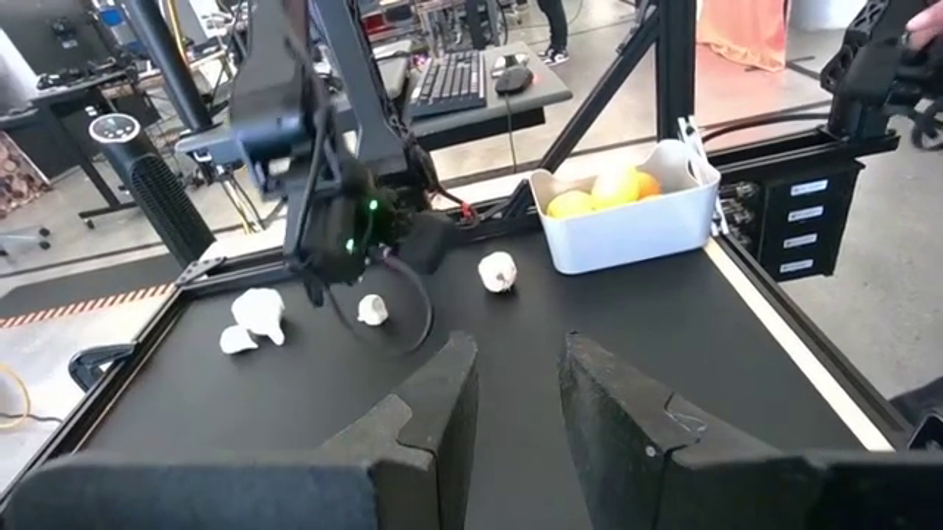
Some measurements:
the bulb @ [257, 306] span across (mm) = 55
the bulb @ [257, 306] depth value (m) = 0.578
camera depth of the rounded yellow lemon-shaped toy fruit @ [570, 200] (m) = 0.592
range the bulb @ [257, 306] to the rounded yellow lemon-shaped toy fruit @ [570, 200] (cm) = 40.5
